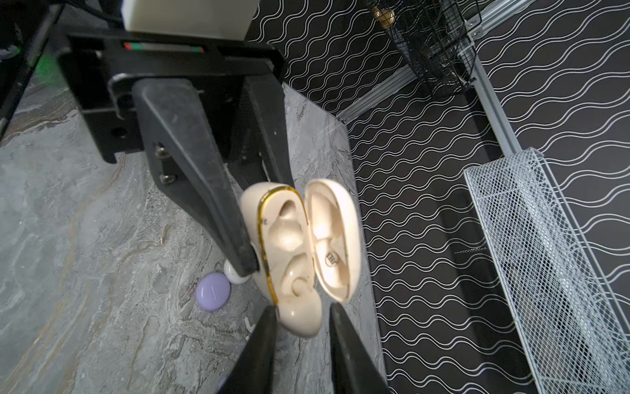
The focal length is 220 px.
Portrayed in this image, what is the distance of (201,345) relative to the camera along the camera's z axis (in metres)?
0.308

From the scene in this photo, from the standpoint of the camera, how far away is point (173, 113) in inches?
3.34

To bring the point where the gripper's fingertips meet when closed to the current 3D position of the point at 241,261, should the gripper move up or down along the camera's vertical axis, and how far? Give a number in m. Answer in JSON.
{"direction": "up", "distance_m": 0.024}

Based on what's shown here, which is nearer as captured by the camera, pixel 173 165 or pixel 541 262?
pixel 173 165

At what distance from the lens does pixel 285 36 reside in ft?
1.905

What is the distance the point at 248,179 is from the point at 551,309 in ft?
1.601

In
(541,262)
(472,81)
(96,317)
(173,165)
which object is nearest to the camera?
(173,165)

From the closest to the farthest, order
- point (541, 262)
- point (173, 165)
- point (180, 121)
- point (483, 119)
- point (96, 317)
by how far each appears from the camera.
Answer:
point (180, 121) < point (173, 165) < point (96, 317) < point (541, 262) < point (483, 119)

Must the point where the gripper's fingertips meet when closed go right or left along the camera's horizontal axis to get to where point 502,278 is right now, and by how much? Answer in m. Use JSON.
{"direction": "right", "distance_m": 0.344}

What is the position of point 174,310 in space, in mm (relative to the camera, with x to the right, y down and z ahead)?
(-175, 151, 298)

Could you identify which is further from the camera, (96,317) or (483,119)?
(483,119)

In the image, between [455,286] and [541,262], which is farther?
[455,286]

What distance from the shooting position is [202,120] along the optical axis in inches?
3.54

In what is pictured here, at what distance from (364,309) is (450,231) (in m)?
0.294

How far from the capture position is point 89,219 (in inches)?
10.46

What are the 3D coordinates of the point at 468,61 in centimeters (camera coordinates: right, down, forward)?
(42.9, -31.7, 57.3)

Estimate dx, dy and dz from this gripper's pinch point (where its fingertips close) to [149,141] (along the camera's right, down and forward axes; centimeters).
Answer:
(-6.7, -7.1, 0.3)

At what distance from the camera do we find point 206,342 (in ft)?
1.027

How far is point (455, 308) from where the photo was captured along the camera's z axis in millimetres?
530

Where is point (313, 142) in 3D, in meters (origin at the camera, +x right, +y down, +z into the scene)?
(0.029, -0.133, 0.647)

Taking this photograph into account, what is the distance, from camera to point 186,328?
302 millimetres

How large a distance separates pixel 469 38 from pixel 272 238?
2.528ft

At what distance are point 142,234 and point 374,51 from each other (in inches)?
27.51

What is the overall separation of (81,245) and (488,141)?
793 mm

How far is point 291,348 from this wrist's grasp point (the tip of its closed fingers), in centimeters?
37.7

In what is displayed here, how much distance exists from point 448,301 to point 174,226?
62.4 centimetres

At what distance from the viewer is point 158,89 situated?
84 mm
